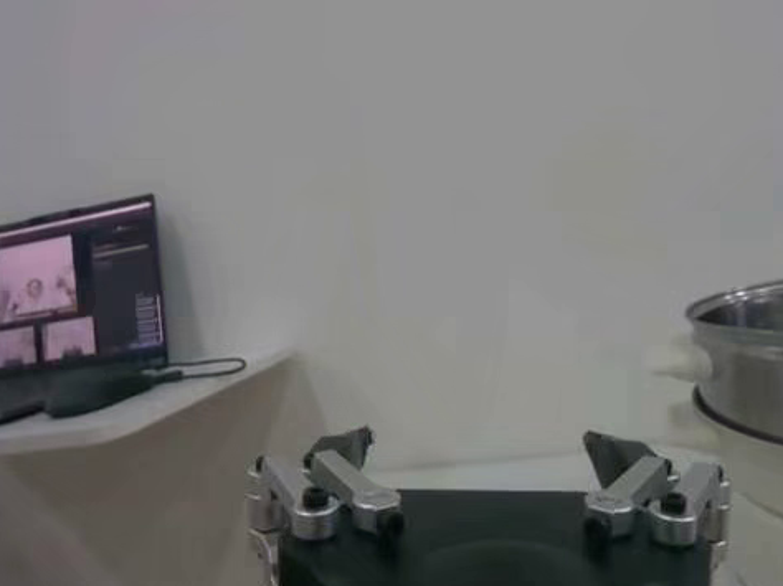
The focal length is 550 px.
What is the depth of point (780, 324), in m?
0.491
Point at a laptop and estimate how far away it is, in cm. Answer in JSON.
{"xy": [65, 278], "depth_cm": 86.7}
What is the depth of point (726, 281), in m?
0.697
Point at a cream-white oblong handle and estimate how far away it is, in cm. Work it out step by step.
Position in the image: (678, 359)
Edges: (650, 349), (711, 364)
Size in pixels = √((711 − 650)² + (364 − 349)²) = 63 px
Physical size ≈ 4.8 cm
Depth = focal length × physical size ÷ size in pixels = 550 × 4.8 ÷ 63 = 41.9 cm
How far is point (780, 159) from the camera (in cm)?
66.9
